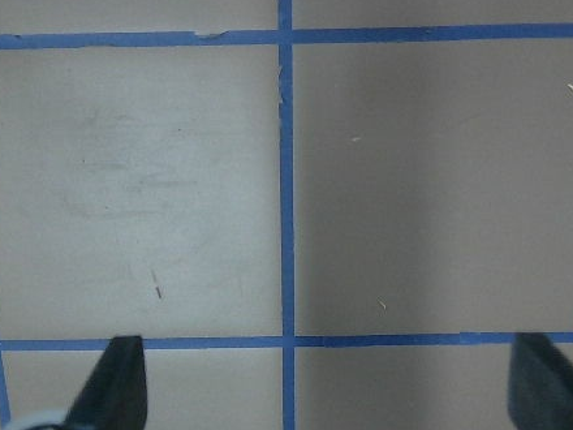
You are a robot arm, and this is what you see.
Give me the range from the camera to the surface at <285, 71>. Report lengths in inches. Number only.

17.0

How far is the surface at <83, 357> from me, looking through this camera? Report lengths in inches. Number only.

19.7

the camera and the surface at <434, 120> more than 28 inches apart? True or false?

false

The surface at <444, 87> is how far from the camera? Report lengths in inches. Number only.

17.1

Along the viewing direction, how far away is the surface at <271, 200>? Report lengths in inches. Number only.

18.1

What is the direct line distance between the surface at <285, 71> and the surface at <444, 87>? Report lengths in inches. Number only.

4.5

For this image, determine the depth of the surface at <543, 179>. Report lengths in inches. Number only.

17.9

